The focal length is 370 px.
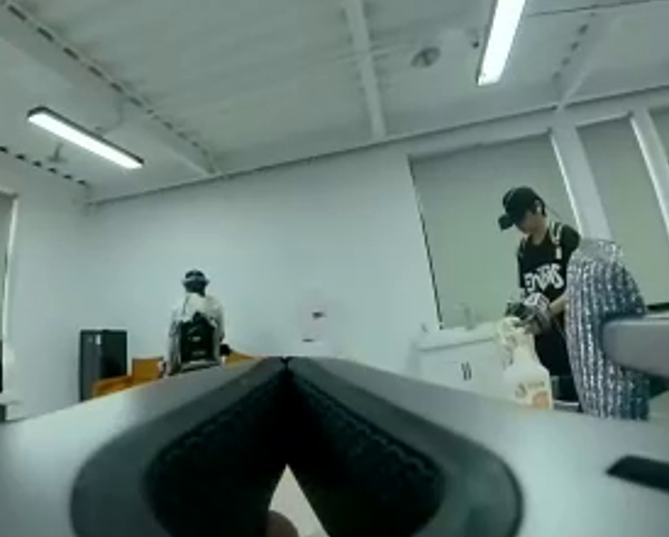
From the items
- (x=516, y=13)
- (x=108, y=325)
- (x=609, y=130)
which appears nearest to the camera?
(x=516, y=13)

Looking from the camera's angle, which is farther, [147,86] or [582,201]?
[582,201]

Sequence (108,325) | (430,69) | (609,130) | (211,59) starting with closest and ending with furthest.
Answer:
(211,59) < (430,69) < (609,130) < (108,325)

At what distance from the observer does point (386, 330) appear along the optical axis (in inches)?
135.80

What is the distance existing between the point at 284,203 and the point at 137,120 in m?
1.69

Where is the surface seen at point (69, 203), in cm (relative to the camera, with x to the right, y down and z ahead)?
(-327.1, -66.6, 383.0)

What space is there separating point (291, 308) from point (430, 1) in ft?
9.48

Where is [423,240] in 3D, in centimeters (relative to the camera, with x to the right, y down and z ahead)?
(84.0, -24.8, 346.5)

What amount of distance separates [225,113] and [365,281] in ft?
6.59

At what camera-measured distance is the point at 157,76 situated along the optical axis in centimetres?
219.6

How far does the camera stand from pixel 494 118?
3450mm

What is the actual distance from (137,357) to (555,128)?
5129 mm

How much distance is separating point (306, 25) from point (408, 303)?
8.207 feet

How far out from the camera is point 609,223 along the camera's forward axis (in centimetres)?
324.6

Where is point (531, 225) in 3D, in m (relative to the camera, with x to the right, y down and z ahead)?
(1.060, -0.193, 1.889)

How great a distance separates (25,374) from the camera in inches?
126.78

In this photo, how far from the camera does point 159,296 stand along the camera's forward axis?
3.89 m

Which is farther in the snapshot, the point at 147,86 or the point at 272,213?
the point at 272,213

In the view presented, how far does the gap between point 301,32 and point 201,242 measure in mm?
2567

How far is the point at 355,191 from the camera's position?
11.869 feet

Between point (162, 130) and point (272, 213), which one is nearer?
point (162, 130)

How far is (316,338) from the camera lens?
3361 millimetres

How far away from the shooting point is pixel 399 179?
139.93 inches
